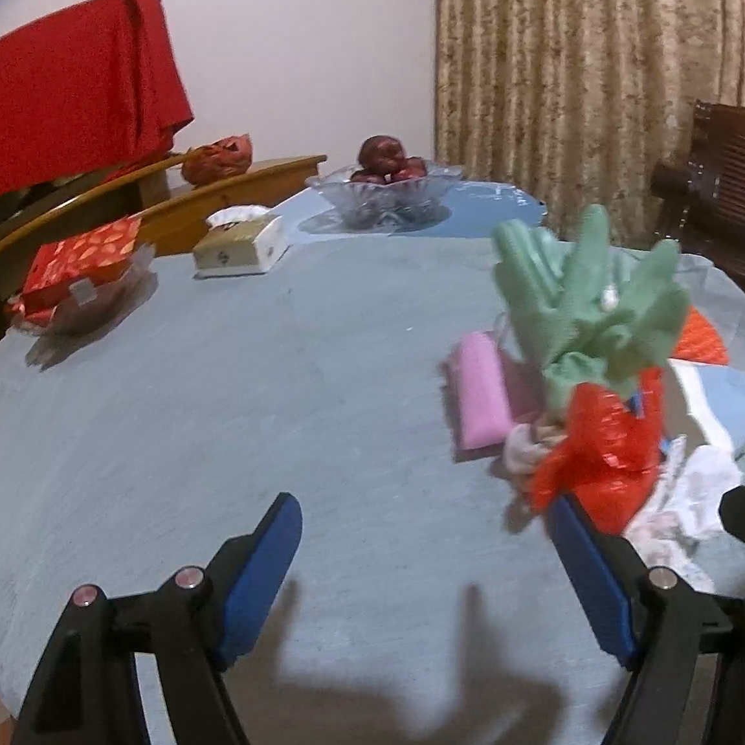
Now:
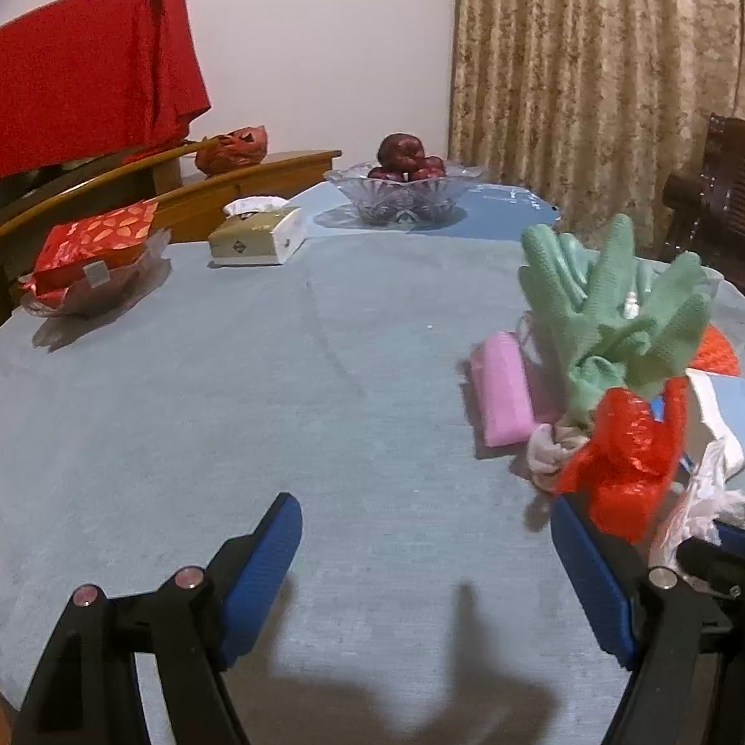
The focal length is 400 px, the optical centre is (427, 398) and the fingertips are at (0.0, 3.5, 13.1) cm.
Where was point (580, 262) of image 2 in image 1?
[555, 256]
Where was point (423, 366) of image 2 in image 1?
[401, 369]
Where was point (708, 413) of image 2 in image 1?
[695, 405]
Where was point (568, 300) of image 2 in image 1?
[542, 295]
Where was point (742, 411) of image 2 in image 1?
[731, 401]
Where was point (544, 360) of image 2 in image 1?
[527, 358]
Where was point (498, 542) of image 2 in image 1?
[477, 545]
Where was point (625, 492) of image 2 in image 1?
[602, 490]
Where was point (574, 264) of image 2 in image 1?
[548, 258]
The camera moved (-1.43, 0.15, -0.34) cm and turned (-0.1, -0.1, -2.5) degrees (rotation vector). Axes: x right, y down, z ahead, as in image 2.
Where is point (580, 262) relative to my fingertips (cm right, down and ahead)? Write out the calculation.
Match in image 1: (555, 256)
Lens distortion: too large to triangulate
Depth ≈ 22.1 cm
Right of the camera ≈ 9.4 cm
Down from the camera ≈ -8.3 cm
From the fingertips = (right, down, depth) − fingertips = (9.4, -8.3, 22.1) − (0.0, 3.5, 13.1) = (9.4, -11.8, 9.0) cm
Between the fingers? no
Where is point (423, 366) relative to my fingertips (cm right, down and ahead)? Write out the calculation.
Match in image 1: (401, 369)
Lens distortion: small
Without the rotation = (401, 369) rotated by (0.1, 0.1, 2.5) degrees = (403, 367)
Parallax in x = 403 − 423 = -20 px
Pixels from centre = 403 − 427 = -24 px
Depth = (focal length × move right − pixels from centre × move ahead) / parallax = (400 × (-1.43) − (-24) × (-0.34)) / (-20) = (-572 − 8.16) / (-20) = -580.16 / (-20) = 29.0 cm
Right of the camera = (x − centre x) × depth / focal length = (423 − 427) × 29.0 / 400 = -0.3 cm
Down from the camera = (y − centre y) × depth / focal length = (366 − 398) × 29.0 / 400 = -2.3 cm
From the fingertips = (right, down, depth) − fingertips = (-0.3, -2.3, 29.0) − (0.0, 3.5, 13.1) = (-0.3, -5.8, 15.9) cm
Between the fingers? no
